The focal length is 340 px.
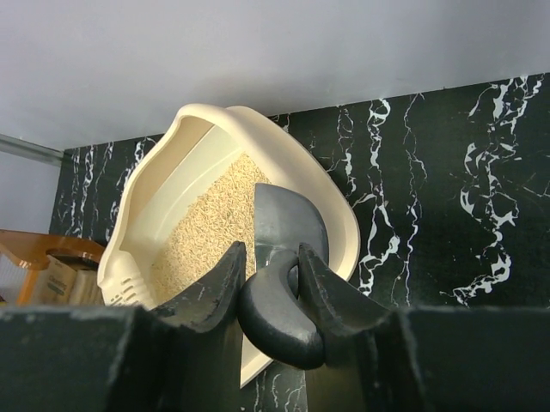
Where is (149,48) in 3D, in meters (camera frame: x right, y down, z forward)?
(-0.141, -0.176, 0.363)

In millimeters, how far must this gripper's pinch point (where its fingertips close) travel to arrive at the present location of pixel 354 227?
189

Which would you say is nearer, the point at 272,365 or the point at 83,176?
the point at 272,365

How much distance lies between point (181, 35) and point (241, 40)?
0.200 feet

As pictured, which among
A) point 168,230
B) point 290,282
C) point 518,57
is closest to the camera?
point 290,282

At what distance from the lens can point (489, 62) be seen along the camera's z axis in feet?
1.110

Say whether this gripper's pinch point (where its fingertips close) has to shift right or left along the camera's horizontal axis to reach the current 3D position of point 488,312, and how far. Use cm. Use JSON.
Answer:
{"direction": "right", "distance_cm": 2.3}

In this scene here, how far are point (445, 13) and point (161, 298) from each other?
494mm

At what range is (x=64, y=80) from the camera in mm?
446

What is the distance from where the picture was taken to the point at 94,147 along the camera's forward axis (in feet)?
2.367

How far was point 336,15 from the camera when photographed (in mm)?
293

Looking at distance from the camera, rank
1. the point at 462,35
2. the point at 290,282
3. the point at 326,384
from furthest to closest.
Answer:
the point at 462,35
the point at 290,282
the point at 326,384

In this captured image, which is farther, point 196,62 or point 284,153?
point 196,62

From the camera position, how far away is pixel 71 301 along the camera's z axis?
0.550 meters

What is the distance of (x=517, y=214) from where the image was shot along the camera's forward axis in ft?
1.098

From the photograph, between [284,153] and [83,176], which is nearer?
[284,153]

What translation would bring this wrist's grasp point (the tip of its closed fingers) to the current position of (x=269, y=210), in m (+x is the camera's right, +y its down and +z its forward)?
(-0.003, -0.019, 0.024)

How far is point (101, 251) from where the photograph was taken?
60.9 cm

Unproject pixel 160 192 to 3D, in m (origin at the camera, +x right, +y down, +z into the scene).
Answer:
(-0.168, -0.024, 0.478)

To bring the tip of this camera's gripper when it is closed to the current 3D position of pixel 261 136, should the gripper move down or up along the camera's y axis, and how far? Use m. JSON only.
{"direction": "up", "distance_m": 0.095}

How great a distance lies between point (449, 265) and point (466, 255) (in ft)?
0.064

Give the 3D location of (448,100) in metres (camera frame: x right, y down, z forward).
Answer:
(0.197, -0.126, 0.387)

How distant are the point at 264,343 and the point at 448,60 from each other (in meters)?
0.360

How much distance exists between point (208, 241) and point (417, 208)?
0.291m

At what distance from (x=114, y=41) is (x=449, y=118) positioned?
0.379 metres

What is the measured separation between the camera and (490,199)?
34.9 cm

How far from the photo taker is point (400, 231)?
38.7cm
